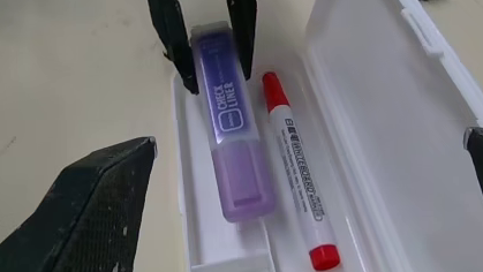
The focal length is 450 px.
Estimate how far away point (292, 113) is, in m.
0.268
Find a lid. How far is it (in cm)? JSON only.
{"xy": [398, 96], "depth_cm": 20.6}
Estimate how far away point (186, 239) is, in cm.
22.3
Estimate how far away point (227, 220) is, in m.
0.218
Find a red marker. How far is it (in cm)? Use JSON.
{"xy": [316, 228], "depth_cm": 22.3}
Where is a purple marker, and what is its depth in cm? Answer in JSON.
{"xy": [240, 159], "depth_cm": 22.1}
